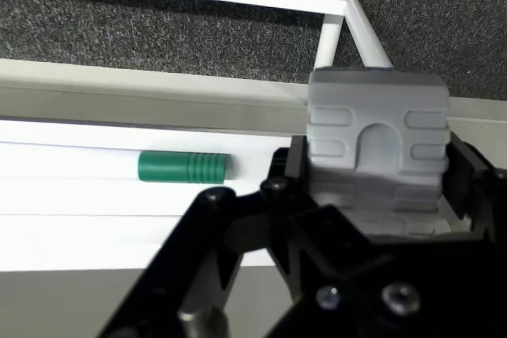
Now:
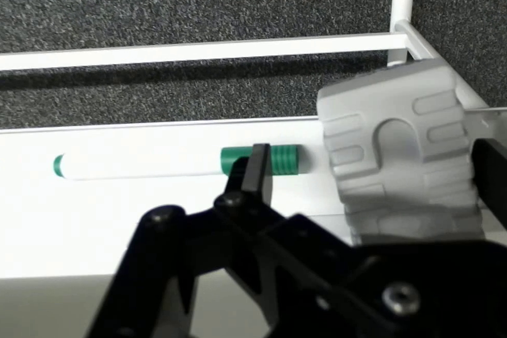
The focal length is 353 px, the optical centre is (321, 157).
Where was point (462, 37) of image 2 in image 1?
[397, 8]
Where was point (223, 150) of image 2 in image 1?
[142, 154]
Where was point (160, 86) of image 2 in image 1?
[53, 2]
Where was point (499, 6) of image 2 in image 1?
out of view
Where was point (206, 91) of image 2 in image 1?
[114, 18]
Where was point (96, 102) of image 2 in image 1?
out of view
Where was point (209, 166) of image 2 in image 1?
[125, 170]
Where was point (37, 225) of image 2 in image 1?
out of view
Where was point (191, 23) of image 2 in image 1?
out of view
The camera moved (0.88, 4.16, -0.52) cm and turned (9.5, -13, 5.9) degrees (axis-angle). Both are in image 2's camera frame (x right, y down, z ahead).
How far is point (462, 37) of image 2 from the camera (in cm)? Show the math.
Same point in image 1: (397, 8)
Lens distortion: small
With the camera's turn undone = (397, 8) rotated by (-9.5, 13, -5.9) degrees = (466, 54)
Disparity in y = 54 - 37 = 17 px
Pixels from centre = 54 - 157 = -103 px
Depth = (focal length × move down - pixels from centre × move ahead) / disparity = (353 × 4.16 - (-103) × (-0.52)) / 17 = (1468.48 - 53.56) / 17 = 1414.92 / 17 = 83.2 cm
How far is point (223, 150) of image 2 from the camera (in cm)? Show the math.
Same point in image 1: (142, 154)
Lens distortion: small
With the camera's turn undone = (142, 154) rotated by (-9.5, 13, -5.9) degrees = (235, 224)
Disparity in y = 224 - 150 = 74 px
Pixels from centre = 224 - 157 = 67 px
Depth = (focal length × move down - pixels from centre × move ahead) / disparity = (353 × 4.16 - 67 × (-0.52)) / 74 = (1468.48 - (-34.84)) / 74 = 1503.32 / 74 = 20.3 cm
